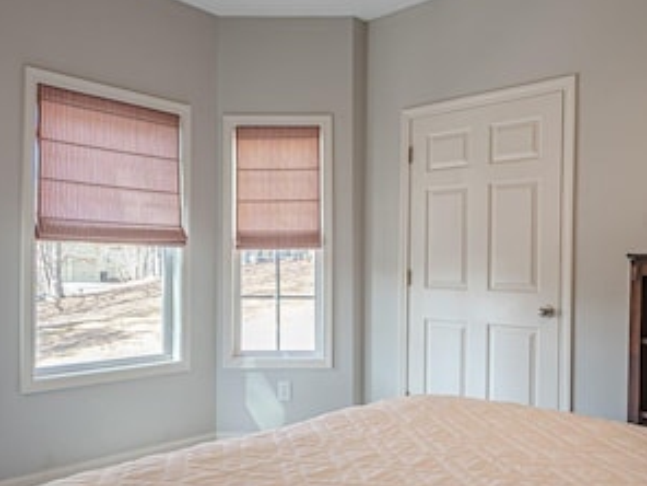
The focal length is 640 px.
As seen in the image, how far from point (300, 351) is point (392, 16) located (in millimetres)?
2142

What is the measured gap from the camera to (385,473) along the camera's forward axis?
139cm

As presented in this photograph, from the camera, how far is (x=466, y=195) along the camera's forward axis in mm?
3616

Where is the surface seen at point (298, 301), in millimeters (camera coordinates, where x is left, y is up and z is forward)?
(162, -372, 4011)

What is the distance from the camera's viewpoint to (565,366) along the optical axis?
3137 millimetres

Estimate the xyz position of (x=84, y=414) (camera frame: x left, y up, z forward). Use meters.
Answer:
(1.26, -0.91, 3.30)

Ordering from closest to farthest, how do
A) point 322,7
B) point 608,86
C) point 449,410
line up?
point 449,410, point 608,86, point 322,7

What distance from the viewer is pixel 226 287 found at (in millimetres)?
3908

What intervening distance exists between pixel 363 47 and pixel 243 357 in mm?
2091

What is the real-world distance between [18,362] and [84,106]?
1346 millimetres

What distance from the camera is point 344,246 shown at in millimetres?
3982

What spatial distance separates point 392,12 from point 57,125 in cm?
207

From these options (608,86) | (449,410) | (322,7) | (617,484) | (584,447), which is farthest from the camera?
(322,7)

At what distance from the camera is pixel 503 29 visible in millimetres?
3496

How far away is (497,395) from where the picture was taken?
3416 mm

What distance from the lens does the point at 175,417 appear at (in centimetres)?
371

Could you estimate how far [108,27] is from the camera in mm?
3467

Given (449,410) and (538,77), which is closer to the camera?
(449,410)

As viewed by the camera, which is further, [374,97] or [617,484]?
[374,97]

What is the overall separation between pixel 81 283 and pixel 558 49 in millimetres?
2742

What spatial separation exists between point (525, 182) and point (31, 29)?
2.59m

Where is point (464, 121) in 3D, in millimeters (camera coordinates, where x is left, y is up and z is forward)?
(-788, 674, 3641)

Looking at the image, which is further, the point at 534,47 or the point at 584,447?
the point at 534,47
